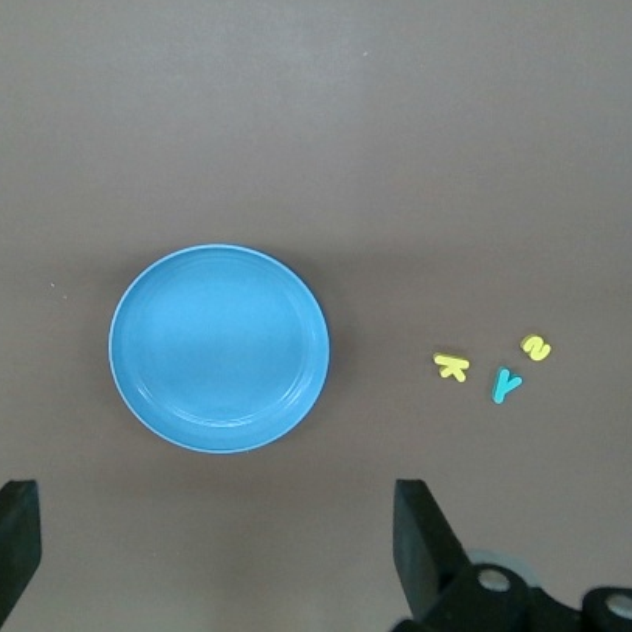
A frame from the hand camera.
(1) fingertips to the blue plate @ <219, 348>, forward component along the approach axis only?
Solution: roughly 15.6 inches
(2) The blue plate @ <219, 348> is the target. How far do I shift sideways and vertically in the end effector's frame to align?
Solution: left 1.0 inches, down 2.0 inches
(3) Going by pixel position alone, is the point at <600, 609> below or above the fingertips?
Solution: below
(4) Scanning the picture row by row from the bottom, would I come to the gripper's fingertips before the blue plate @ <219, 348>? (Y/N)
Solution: Y
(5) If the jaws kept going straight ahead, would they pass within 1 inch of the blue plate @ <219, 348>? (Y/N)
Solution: N
